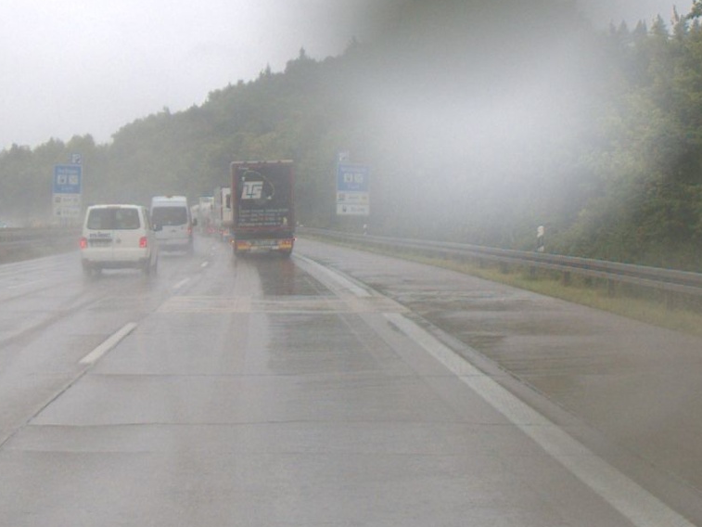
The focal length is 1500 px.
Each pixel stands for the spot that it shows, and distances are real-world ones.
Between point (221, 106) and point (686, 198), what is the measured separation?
27706 mm

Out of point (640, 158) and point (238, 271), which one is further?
point (238, 271)

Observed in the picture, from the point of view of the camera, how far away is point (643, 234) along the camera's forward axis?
132 ft

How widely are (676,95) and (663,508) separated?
30.8 meters

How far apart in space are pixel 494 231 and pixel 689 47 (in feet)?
101

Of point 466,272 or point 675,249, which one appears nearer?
point 675,249

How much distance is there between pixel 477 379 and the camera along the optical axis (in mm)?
14780

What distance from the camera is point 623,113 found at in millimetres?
48936

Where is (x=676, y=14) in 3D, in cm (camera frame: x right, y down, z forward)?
(873, -637, 4021)

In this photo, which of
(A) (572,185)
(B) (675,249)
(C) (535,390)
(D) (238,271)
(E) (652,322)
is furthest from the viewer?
(D) (238,271)

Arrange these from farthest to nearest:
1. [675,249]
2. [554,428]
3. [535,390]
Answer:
[675,249] > [535,390] > [554,428]

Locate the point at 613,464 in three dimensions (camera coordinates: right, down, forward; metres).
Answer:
(1.67, 1.21, 9.60)

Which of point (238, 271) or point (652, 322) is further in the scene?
point (238, 271)

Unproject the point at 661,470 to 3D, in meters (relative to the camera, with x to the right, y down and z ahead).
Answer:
(1.95, 1.24, 9.51)

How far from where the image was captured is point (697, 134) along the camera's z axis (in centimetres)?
3472

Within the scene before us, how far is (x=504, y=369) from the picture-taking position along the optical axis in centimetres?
1536

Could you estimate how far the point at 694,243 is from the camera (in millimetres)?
37588

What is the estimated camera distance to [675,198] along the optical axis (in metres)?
38.9

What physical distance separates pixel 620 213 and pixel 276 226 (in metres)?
21.7

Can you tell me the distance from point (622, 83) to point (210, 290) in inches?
777

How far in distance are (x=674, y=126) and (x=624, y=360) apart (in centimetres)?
2558

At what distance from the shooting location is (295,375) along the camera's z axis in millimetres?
62343

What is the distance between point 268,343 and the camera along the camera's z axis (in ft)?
204
